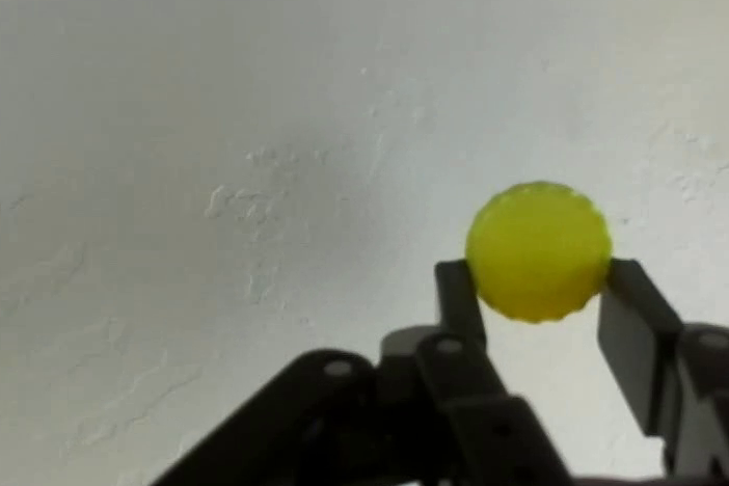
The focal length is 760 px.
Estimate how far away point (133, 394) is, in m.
0.280
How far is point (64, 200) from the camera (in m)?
0.277
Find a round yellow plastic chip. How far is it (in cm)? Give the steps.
Location: (536, 243)
Opposite edges: (516, 186), (562, 316)
Size in pixels = √((562 - 516)² + (316 - 186)²) = 138 px
Physical size ≈ 3.0 cm
Depth = focal length × physical size / size in pixels = 760 × 3.0 / 138 = 16.5 cm
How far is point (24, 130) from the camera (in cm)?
27.4
